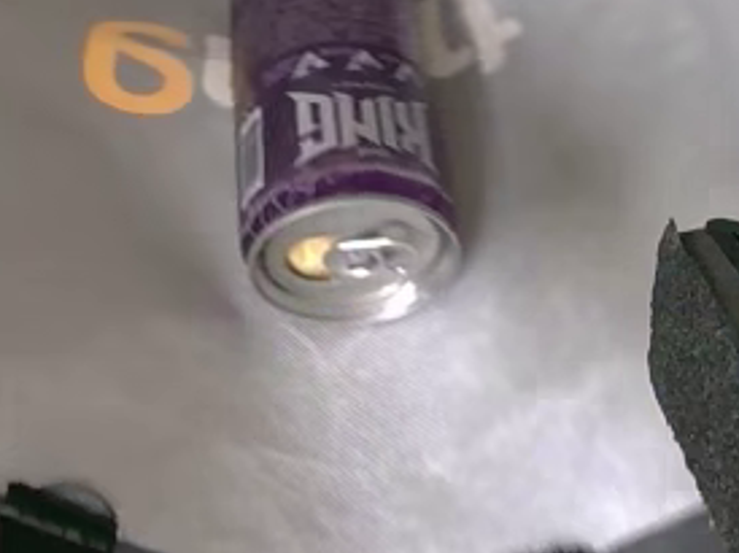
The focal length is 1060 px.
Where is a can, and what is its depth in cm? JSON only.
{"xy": [349, 236], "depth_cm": 27.4}
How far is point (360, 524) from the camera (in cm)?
25.7
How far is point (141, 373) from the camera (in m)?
0.266
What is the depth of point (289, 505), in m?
0.257
